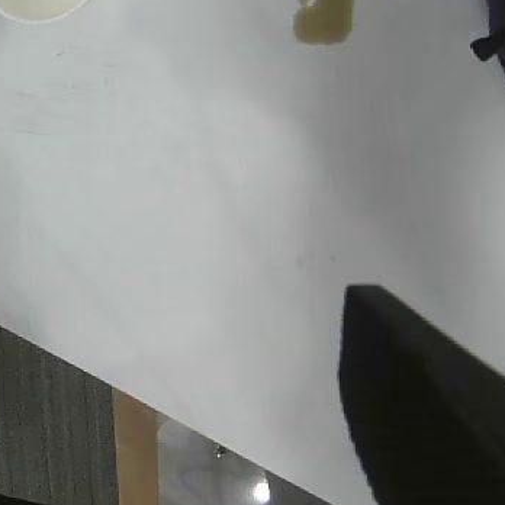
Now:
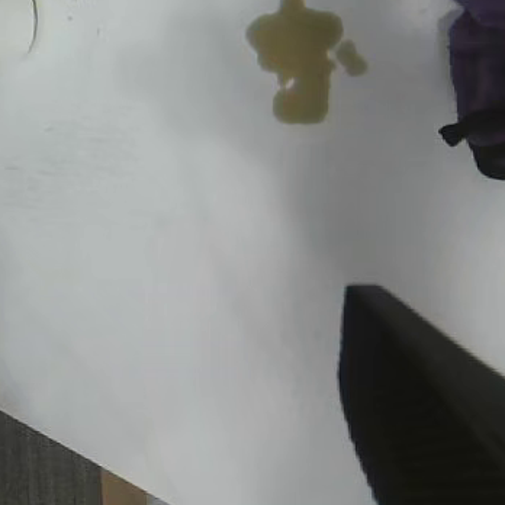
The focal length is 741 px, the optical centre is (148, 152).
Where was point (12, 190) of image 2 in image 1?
[23, 117]
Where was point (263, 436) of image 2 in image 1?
[276, 357]
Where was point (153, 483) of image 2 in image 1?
[166, 403]
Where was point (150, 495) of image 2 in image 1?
[161, 414]
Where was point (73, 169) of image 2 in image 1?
[85, 94]
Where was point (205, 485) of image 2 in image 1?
[217, 404]
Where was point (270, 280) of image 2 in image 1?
[286, 205]
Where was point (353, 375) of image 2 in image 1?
on the gripper
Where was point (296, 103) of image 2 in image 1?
[317, 22]
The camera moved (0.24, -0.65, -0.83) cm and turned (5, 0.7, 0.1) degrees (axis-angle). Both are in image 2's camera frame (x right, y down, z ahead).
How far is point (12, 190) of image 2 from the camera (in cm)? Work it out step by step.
In image 1: (23, 117)
Lens distortion: small
Corrected for the turn = (23, 117) rotated by (-5, -0.7, -0.1) degrees = (14, 182)
Parallax in y = 182 - 190 = -8 px, too small to triangulate
Estimated depth ≈ 50.3 cm
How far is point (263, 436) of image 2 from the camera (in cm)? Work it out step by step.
In image 1: (276, 357)
Lens distortion: small
Corrected for the turn = (276, 357) rotated by (-5, -0.7, -0.1) degrees = (271, 428)
Parallax in x = 271 - 263 = 8 px, too small to triangulate
Estimated depth ≈ 38.4 cm
